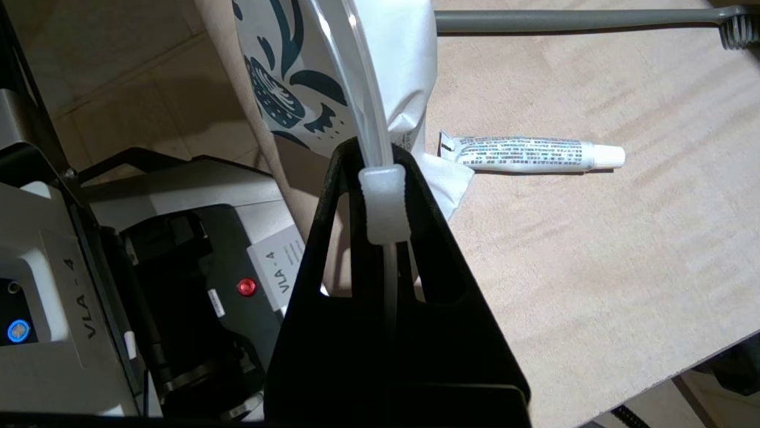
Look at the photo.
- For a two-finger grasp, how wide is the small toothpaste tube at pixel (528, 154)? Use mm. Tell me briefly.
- Something like 15 mm.
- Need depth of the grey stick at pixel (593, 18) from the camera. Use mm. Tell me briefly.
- Close to 213 mm.
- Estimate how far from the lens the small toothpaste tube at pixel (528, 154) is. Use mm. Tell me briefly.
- Estimated at 196 mm.
